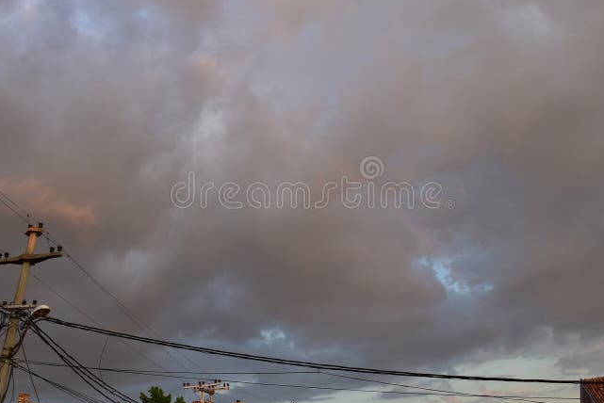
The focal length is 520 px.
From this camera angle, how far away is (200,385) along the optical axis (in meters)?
45.9

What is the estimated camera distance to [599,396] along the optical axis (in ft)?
128

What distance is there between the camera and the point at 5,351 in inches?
639

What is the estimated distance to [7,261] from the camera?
18.1m

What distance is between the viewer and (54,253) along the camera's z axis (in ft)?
58.8
